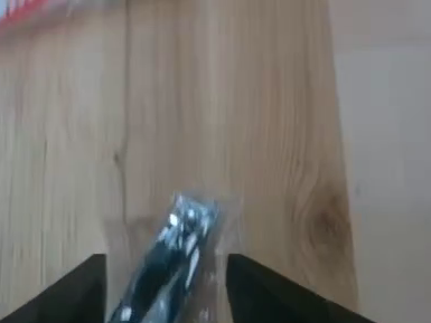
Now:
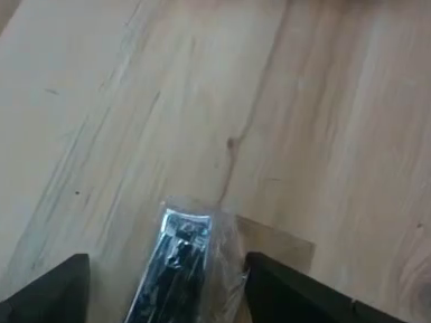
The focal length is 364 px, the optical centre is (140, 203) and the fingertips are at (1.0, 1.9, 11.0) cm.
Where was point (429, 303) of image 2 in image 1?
[325, 230]
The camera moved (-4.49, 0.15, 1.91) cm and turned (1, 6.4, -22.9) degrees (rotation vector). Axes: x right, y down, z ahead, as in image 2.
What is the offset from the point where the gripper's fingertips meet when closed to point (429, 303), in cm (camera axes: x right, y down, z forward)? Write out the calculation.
In image 1: (325, 230)
Lens distortion: small
Without the rotation = (325, 230) rotated by (-1, -6.4, 22.9) degrees = (253, 294)
Shift in x = 253 - 429 = -176 px
Pixels from centre = 253 - 140 = 113 px
Depth = (focal length · move right - pixels from centre · move ahead) / shift = (364 · (-4.49) - 113 · 1.91) / (-176) = (-1634.36 - 215.83) / (-176) = -1850.19 / (-176) = 10.5 cm
Right of the camera ≈ 8.5 cm
Down from the camera ≈ 2.9 cm
Offset = (right, down, depth) - fingertips = (8.5, 2.9, 10.5) - (1.0, 1.9, 11.0) = (7.5, 1.0, -0.5) cm
Between the fingers? no
